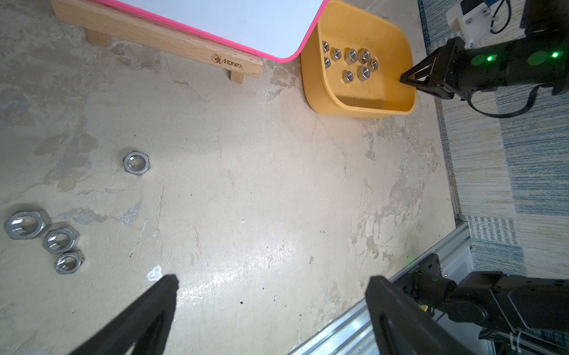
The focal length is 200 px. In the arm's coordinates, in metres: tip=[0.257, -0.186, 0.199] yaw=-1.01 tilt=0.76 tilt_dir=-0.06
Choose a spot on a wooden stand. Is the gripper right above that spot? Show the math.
Wooden stand: pixel (159, 40)
Spot straight below the gripper: (206, 232)
Error right in the image ≈ -0.061 m
Error up in the image ≈ 0.186 m
Image right, in the arm's axes = (cos(yaw), sin(yaw)) = (cos(-1.01), sin(-1.01)) = (0.532, -0.847)
Image up, in the arm's axes = (-sin(yaw), cos(yaw)) = (0.847, 0.532)
Move = error right * image right + error up * image up = -0.061 * (0.532, -0.847) + 0.186 * (0.847, 0.532) = (0.125, 0.151) m
Target = tip + move = (0.257, -0.186) + (0.125, 0.151) = (0.382, -0.035) m
Distance to move = sqrt(0.125^2 + 0.151^2) = 0.196 m
Lined up (within 0.02 m)? 0.196 >= 0.02, so no
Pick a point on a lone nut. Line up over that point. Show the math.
Lone nut: pixel (137, 163)
Spot straight below the gripper: (206, 232)
Error right in the image ≈ -0.079 m
Error up in the image ≈ 0.078 m
Image right, in the arm's axes = (cos(yaw), sin(yaw)) = (cos(-1.01), sin(-1.01)) = (0.532, -0.847)
Image up, in the arm's axes = (-sin(yaw), cos(yaw)) = (0.847, 0.532)
Move = error right * image right + error up * image up = -0.079 * (0.532, -0.847) + 0.078 * (0.847, 0.532) = (0.024, 0.108) m
Target = tip + move = (0.257, -0.186) + (0.024, 0.108) = (0.281, -0.078) m
Distance to move = sqrt(0.024^2 + 0.108^2) = 0.111 m
Already lined up (within 0.02 m)? 0.111 >= 0.02, so no
